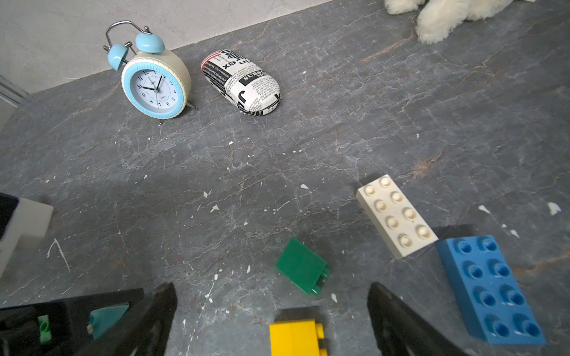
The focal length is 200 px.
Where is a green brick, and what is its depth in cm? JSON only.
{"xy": [301, 270], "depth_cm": 18.0}
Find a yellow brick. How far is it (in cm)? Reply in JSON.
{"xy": [296, 337], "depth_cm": 16.0}
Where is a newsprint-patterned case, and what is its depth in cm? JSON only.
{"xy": [242, 81], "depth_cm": 27.0}
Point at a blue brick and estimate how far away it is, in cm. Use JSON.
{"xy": [490, 289], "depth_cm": 14.1}
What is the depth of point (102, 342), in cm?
6.1
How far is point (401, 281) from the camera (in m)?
0.172
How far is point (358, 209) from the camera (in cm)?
20.4
